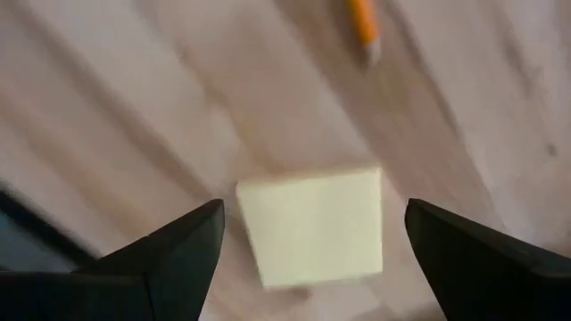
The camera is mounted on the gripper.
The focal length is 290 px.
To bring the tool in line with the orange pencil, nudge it right.
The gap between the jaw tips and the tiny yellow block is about 0.06 m.
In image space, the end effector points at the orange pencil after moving up.
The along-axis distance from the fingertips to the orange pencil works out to 0.04 m.
